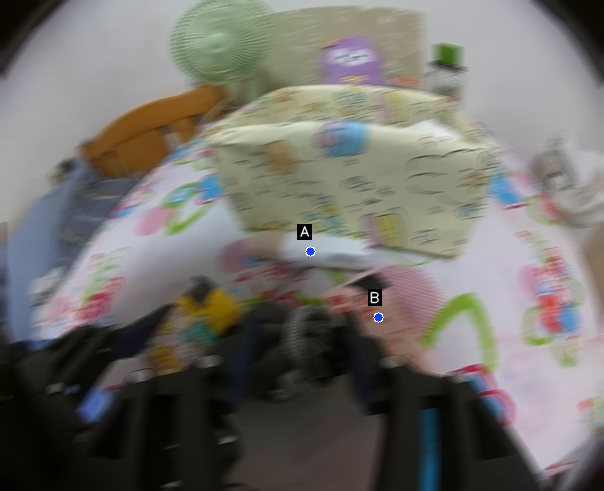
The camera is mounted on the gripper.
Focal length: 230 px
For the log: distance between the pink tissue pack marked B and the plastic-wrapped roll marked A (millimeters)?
65 millimetres.
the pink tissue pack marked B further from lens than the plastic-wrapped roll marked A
No.
